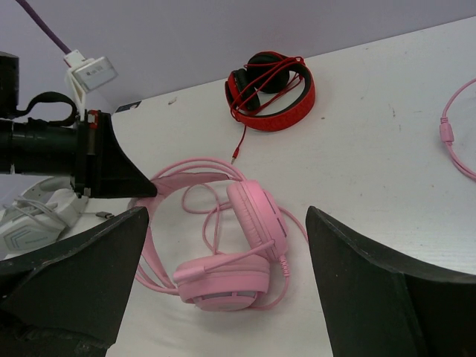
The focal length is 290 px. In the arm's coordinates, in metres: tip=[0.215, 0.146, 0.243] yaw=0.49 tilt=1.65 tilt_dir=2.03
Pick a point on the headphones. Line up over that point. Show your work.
Headphones: at (249, 223)
Where the gripper would land: (328, 339)
Gap right in the picture: about -0.050 m
Gap up in the picture: about 0.107 m
Picture right, in the arm's axes = (cos(yaw), sin(yaw)) = (cos(0.49), sin(0.49)) = (0.882, 0.471)
Picture up, in the arm's axes = (-sin(yaw), cos(yaw)) = (-0.471, 0.882)
Move = gap right * picture right + gap up * picture up = -0.050 * (0.882, 0.471) + 0.107 * (-0.471, 0.882) = (-0.094, 0.071) m
Goal = tip + move = (0.215, 0.146) + (-0.094, 0.071) = (0.121, 0.217) m
Distance to move = sqrt((-0.094)^2 + 0.071^2) = 0.118 m
Lined up before the move (within 0.02 m)? 0.118 >= 0.02, so no
